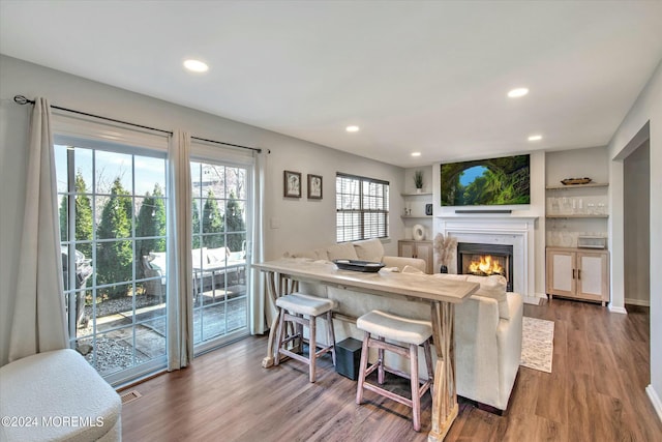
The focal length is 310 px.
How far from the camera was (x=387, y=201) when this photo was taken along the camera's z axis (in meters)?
6.45

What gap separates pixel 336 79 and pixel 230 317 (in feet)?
8.98

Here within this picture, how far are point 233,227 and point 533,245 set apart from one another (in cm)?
477

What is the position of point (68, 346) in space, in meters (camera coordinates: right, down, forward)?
(-1.90, 0.91, 2.26)

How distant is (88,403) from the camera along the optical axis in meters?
1.60

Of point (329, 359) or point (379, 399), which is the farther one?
point (329, 359)

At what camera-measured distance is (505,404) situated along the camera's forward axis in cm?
215

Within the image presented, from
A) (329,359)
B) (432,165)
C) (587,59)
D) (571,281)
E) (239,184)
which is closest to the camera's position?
(587,59)

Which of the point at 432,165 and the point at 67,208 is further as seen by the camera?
the point at 432,165

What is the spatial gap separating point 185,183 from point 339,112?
164 centimetres

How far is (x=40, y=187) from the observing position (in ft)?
6.90

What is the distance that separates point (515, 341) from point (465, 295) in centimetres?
103

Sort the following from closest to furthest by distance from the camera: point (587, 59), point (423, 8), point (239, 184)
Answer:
point (423, 8)
point (587, 59)
point (239, 184)

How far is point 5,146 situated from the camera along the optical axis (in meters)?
2.03

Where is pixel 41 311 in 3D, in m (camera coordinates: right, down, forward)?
(-1.96, 0.61, 2.11)

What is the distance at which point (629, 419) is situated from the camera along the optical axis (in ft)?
6.97

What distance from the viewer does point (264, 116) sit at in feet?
10.7

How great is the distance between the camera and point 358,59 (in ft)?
6.77

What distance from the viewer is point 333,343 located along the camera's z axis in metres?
2.88

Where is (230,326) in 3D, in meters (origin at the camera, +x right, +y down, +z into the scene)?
(-1.15, 1.20, 3.56)

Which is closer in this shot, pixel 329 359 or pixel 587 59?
pixel 587 59

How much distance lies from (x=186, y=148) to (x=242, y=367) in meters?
2.10

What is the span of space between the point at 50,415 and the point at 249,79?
2.31 m
